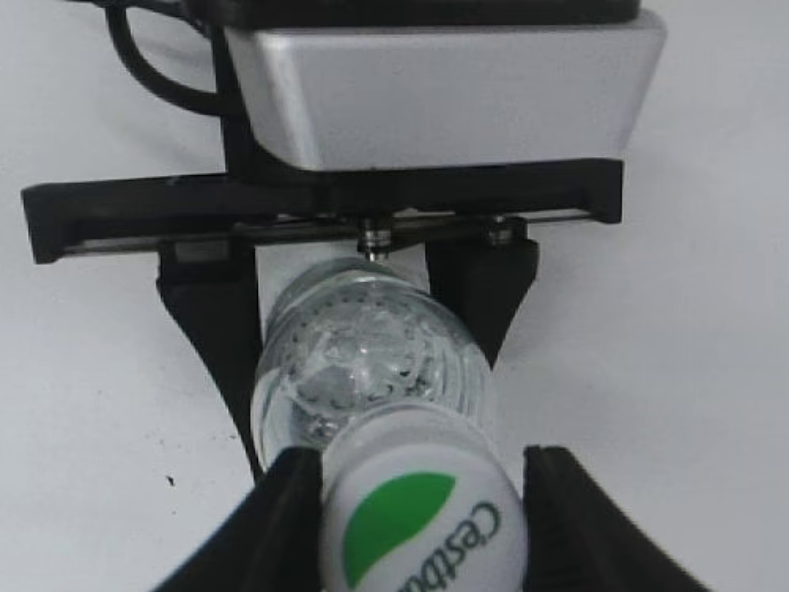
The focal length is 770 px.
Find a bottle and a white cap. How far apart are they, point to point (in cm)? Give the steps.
Bottle: at (372, 377), depth ~ 18.0 cm
White cap: at (424, 531), depth ~ 10.6 cm
Offset in the image plane ~ 2.3 cm
Depth offset = 18.0 - 10.6 = 7.4 cm
Distance = sqrt(offset in the image plane**2 + depth offset**2) = sqrt(2.3**2 + 7.4**2) = 7.7 cm
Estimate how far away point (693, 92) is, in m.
0.292
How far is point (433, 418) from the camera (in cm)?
12.0
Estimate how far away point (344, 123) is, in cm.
12.5
